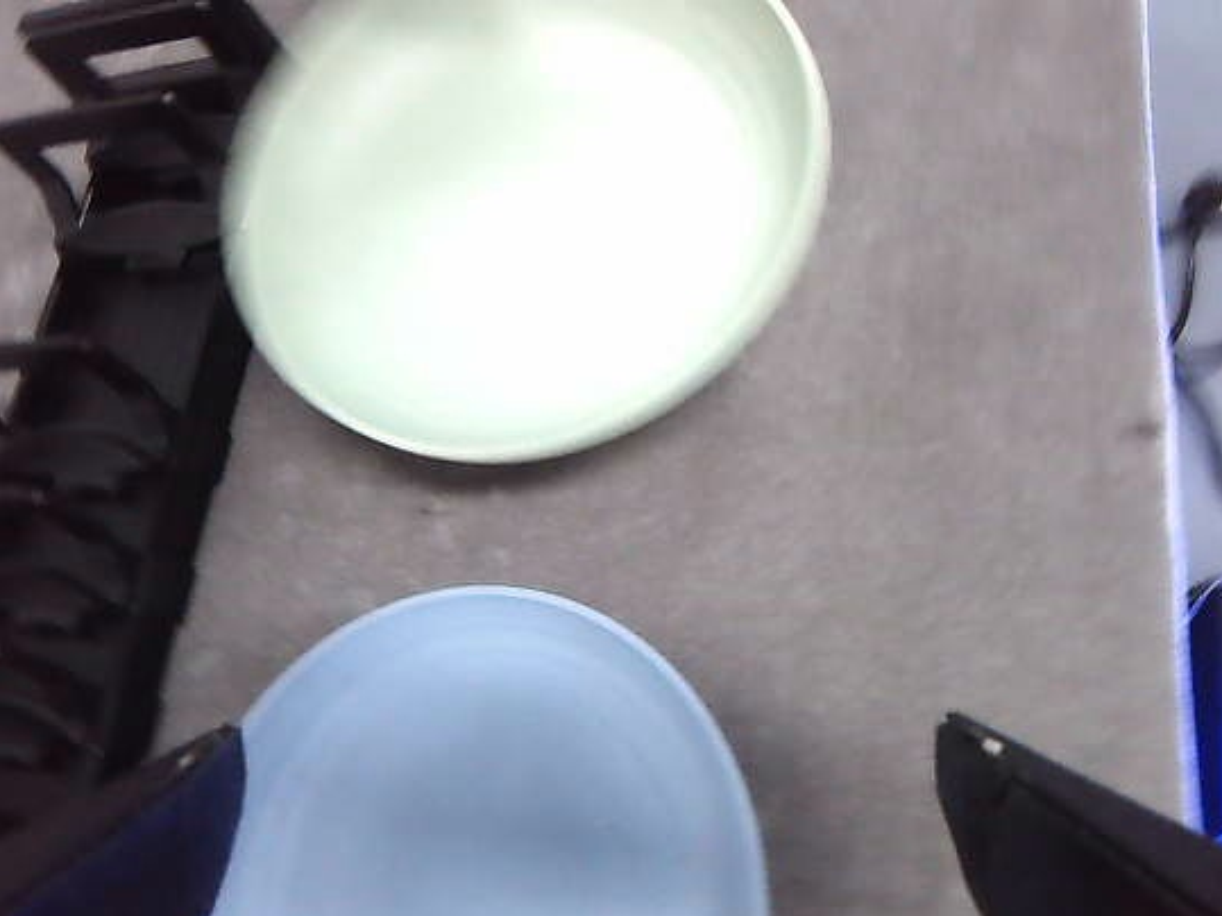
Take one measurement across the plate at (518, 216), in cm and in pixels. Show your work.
Real size ~ 24.2 cm
Edge pixels: (225, 231), (812, 231)
Size in the image = 812 - 225 = 587 px
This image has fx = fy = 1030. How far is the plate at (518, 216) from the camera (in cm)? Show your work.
Distance = focal length * real size / size in the image = 1030 * 24.2 / 587 = 42.5 cm
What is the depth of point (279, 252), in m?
0.435
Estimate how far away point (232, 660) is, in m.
0.408
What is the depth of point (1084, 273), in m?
0.341
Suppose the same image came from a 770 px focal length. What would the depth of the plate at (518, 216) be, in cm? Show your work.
Distance = focal length * real size / size in the image = 770 * 24.2 / 587 = 31.7 cm
